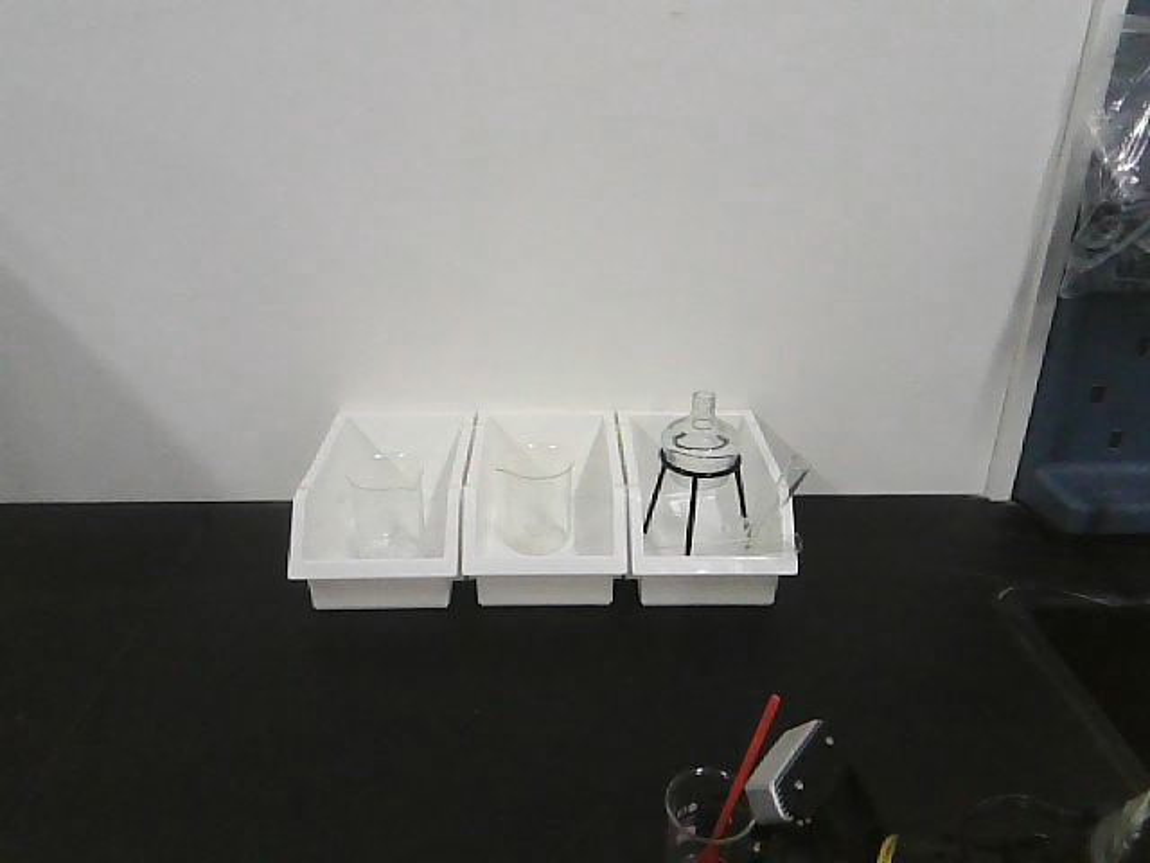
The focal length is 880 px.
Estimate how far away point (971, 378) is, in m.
1.009
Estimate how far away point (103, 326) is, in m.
0.955
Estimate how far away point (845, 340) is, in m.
0.977
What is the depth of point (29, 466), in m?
1.015
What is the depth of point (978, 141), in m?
0.899
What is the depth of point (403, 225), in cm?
91.5
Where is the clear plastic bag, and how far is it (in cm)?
(1107, 254), 84.6 cm
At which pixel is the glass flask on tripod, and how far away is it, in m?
(699, 452), 0.885 m
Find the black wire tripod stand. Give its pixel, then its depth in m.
(692, 475), 0.860 m
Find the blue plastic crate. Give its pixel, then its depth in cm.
(1084, 466), 101.2 cm
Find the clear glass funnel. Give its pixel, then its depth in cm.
(771, 475), 88.8 cm
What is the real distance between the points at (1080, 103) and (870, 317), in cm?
27.8
